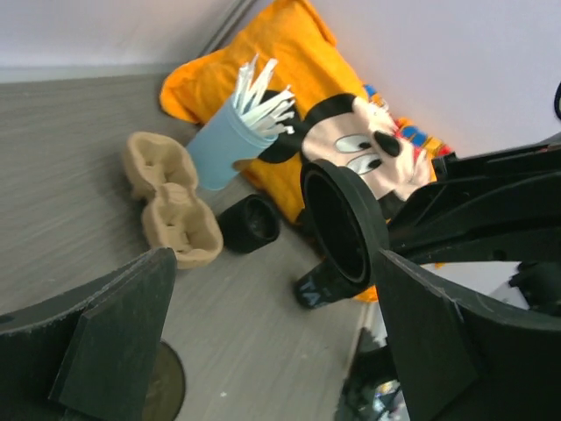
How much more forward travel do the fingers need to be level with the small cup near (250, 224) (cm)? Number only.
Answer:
27.3
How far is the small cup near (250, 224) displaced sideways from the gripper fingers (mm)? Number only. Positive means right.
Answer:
-46
